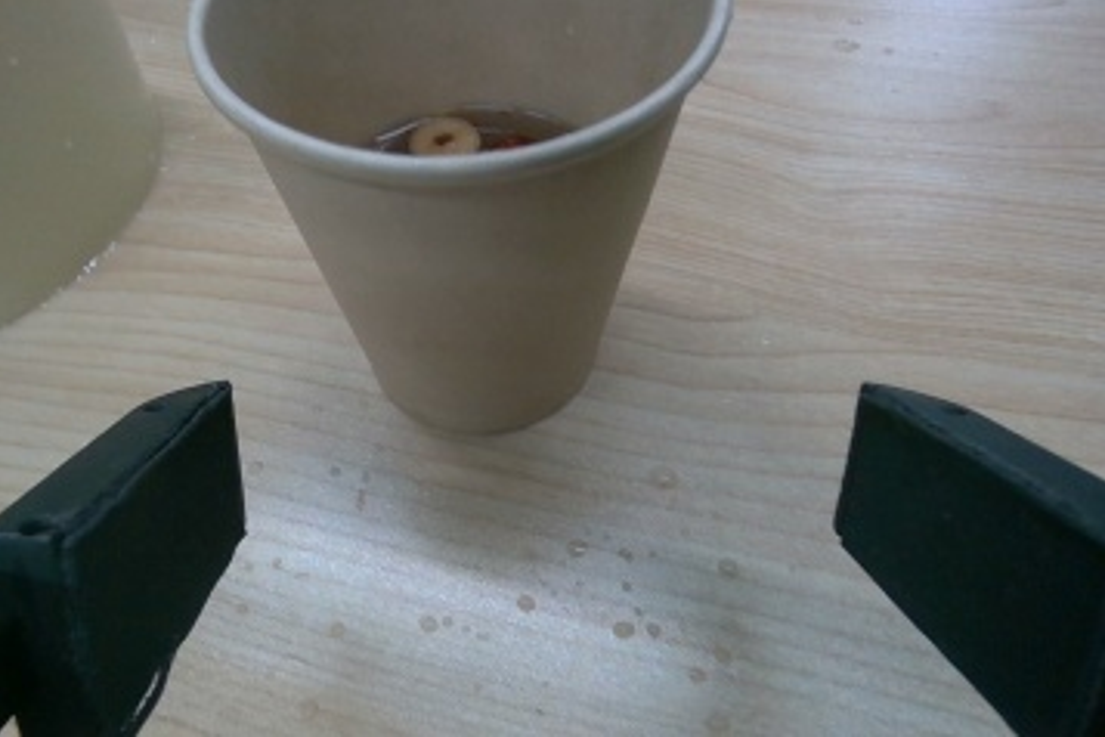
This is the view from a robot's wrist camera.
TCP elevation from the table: 0.032 metres
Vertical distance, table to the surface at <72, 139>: 0.029 metres
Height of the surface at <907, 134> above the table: 0.000 metres
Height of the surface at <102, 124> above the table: 0.024 metres
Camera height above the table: 0.131 metres
